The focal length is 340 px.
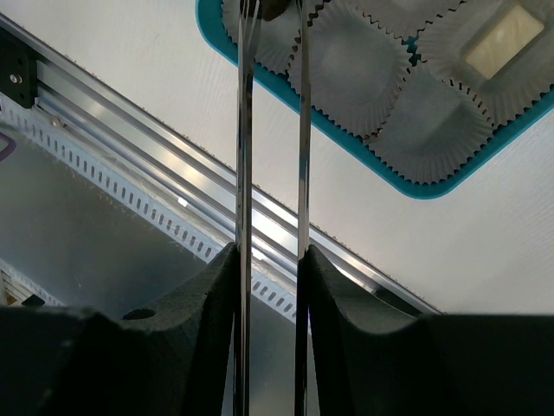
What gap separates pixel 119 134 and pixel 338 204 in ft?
0.769

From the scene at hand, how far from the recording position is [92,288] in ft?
1.785

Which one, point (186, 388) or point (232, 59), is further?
point (232, 59)

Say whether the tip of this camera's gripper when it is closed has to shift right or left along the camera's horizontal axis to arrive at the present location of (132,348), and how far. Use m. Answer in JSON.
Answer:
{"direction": "left", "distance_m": 0.016}

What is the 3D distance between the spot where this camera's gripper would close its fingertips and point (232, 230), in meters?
0.210

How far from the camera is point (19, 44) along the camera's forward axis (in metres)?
0.331

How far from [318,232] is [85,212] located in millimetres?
318

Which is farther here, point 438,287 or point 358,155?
point 438,287

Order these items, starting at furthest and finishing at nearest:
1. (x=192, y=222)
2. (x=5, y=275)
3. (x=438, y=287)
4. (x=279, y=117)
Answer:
(x=5, y=275), (x=192, y=222), (x=438, y=287), (x=279, y=117)

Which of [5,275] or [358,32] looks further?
[5,275]

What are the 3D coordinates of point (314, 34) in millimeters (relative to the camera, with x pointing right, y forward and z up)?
(23, 210, 108)

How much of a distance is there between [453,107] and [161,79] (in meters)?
0.234

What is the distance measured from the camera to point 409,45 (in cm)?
19.0

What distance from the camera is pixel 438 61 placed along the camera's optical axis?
0.192m

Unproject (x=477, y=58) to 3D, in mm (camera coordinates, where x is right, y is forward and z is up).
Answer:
(112, 189, 84)

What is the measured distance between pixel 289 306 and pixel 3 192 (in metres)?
0.463

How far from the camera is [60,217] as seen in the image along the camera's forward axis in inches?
18.62

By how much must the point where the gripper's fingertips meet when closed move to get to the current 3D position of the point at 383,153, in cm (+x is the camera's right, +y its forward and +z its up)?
(7.1, 6.9, 5.3)

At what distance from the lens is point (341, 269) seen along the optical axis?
12.78 inches

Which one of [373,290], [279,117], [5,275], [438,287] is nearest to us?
[279,117]

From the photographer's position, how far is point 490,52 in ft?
0.608

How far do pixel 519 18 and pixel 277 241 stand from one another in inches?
9.67

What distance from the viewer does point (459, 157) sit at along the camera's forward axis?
7.94 inches

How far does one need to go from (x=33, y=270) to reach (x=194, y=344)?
690 millimetres

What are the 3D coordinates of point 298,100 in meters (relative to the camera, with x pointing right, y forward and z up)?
(0.013, 0.217, 0.068)

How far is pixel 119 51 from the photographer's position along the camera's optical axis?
0.299 meters

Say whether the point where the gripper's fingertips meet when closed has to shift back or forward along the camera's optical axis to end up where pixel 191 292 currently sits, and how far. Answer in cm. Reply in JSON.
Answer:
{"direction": "back", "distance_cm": 6.0}
